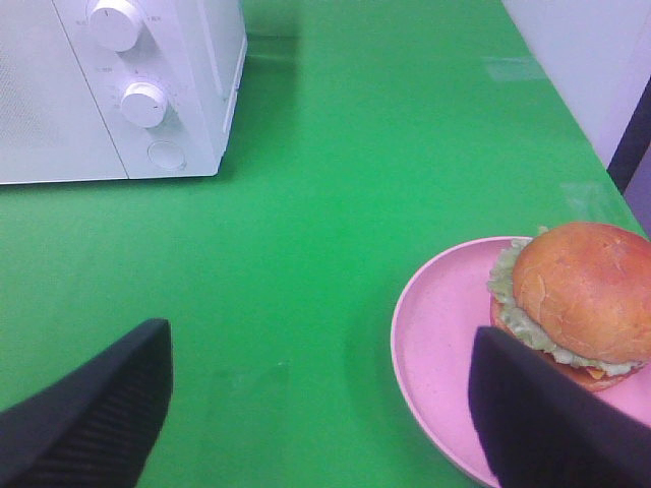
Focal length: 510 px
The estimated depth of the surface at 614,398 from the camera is 35 centimetres.
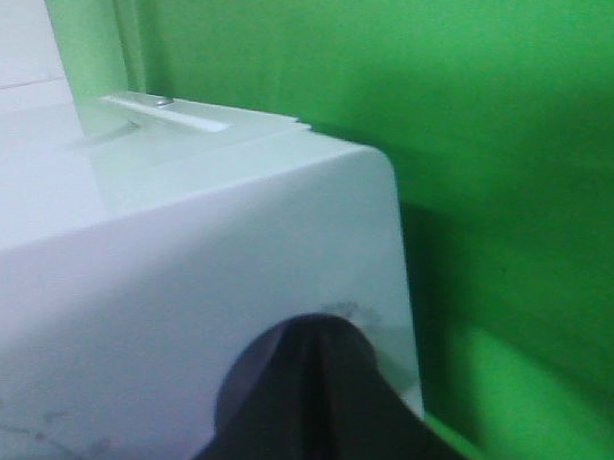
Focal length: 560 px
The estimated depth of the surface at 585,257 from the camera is 9 centimetres.
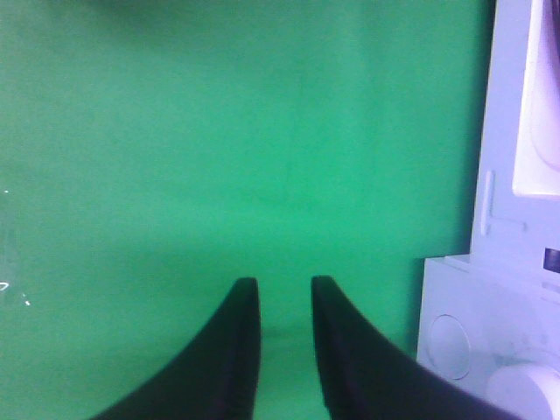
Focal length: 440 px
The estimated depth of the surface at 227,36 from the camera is 23 centimetres.
